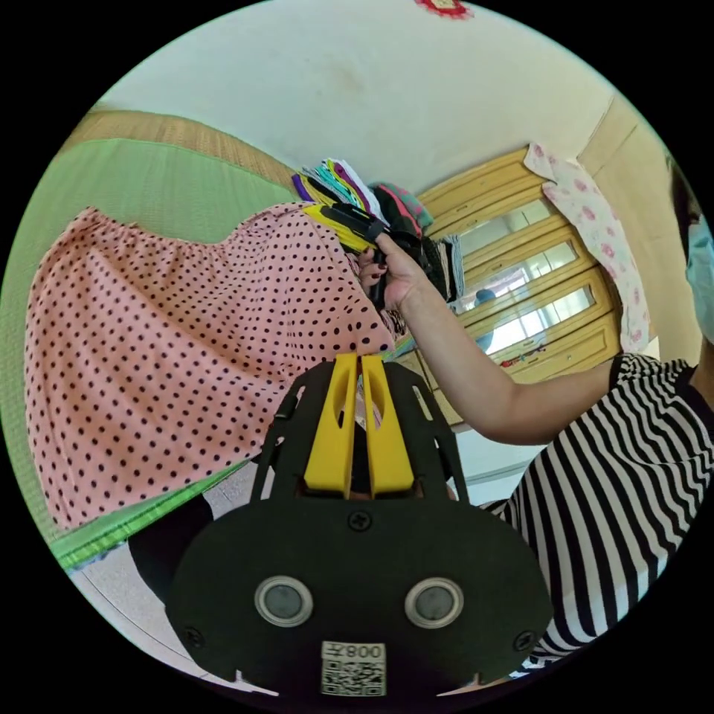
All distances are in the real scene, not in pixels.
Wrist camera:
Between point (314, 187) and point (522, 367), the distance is 2.20 m.
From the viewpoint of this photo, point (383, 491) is 0.06 m away.
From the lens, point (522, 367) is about 1.66 m away.
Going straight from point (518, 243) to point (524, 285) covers 0.39 m.
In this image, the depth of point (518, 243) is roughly 1.37 m.
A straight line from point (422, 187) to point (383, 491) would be 2.36 m long.
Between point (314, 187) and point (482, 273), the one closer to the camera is point (314, 187).
